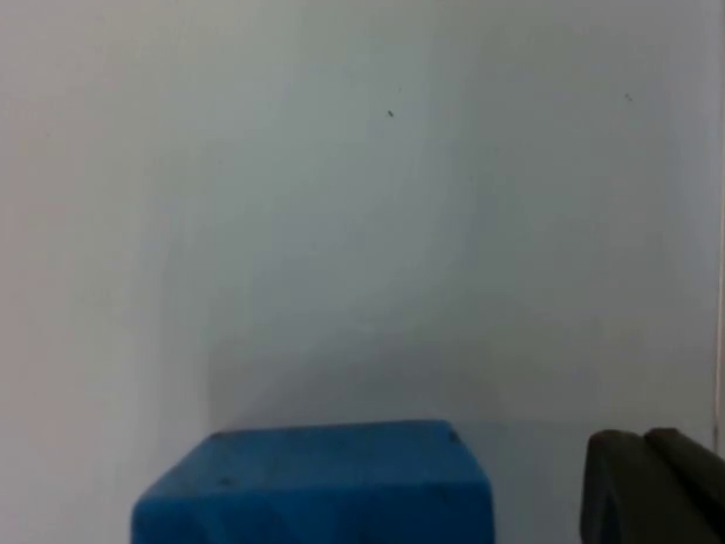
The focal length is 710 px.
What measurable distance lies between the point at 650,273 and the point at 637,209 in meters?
0.014

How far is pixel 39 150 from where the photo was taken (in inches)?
6.10

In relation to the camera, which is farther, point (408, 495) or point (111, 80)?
point (111, 80)

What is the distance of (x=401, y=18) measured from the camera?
155 mm

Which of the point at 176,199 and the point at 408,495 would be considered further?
the point at 176,199

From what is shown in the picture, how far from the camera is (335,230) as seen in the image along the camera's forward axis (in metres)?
0.153

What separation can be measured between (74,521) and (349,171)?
0.094m

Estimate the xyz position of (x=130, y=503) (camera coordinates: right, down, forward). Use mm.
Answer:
(-49, 49, 151)

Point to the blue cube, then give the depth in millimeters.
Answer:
(320, 487), 98 millimeters

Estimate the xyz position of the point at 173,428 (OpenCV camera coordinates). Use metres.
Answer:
(-0.040, 0.033, 0.151)

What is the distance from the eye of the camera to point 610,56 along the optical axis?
0.154 meters

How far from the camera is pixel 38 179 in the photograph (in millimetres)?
155

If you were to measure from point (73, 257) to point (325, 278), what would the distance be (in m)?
0.054

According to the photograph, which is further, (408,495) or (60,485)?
(60,485)

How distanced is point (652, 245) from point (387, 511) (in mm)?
88

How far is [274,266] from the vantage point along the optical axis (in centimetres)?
15.3

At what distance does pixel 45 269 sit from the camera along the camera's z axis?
6.05 inches

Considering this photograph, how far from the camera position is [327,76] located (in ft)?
0.507
